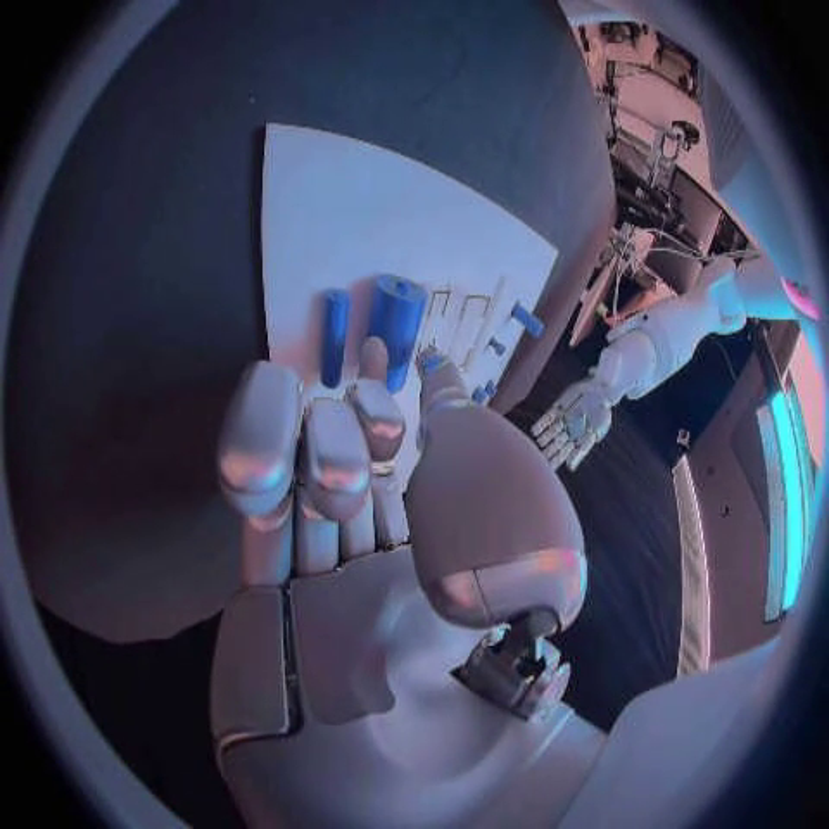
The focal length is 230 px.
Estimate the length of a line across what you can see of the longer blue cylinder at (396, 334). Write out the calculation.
True span ≈ 3.0 cm
Endpoints: (369, 329), (415, 338)
Span in pixels = sqrt((415 - 369)^2 + (338 - 329)^2) = 47 px
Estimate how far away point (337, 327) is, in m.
0.12
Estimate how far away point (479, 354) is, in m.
0.29
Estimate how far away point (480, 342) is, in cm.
27.7
